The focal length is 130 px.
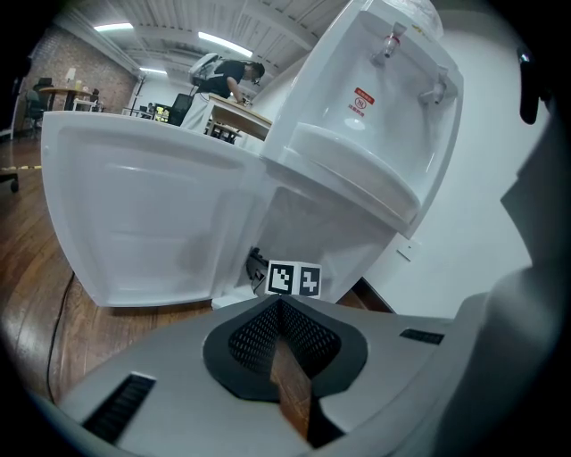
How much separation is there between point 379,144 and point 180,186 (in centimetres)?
29.2

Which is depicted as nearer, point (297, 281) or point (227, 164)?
point (227, 164)

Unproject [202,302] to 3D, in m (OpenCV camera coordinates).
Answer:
(-0.212, 0.199, 0.291)

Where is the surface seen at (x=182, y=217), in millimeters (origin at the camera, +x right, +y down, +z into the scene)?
(-154, -13, 176)

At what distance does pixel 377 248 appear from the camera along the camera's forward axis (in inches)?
9.33

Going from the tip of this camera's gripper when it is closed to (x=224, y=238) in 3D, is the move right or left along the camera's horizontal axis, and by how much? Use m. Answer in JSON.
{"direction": "left", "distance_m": 0.106}

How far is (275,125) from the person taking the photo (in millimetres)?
138

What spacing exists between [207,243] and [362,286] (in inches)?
29.40

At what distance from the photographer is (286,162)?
5.99 inches

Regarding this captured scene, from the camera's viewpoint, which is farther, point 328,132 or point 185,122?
point 185,122

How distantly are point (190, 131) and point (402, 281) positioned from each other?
0.829 metres

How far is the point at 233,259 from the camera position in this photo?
0.249 m

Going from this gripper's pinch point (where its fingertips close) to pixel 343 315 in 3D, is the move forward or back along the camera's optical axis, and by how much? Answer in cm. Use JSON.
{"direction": "back", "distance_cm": 4.2}

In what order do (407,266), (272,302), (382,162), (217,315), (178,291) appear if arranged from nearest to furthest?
(217,315) < (272,302) < (382,162) < (178,291) < (407,266)

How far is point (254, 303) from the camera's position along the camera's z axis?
0.297ft

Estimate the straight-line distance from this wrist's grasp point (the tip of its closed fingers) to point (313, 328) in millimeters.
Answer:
46

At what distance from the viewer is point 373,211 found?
0.170 meters

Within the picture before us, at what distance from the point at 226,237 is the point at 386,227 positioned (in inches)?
11.32

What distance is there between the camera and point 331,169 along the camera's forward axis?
0.485 ft

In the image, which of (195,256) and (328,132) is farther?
(195,256)

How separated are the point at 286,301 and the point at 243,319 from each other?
0.037 m

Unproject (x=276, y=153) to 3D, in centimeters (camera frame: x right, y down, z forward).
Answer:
(-0.9, -8.7, 15.1)

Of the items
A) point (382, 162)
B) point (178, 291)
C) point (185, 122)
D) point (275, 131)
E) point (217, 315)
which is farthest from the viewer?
point (185, 122)

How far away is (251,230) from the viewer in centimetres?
23.1

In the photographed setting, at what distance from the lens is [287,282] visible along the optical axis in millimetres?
210

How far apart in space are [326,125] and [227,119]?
141.0 centimetres

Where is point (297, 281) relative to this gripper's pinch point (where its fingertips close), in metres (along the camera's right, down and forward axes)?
(0.014, 0.036, 0.096)
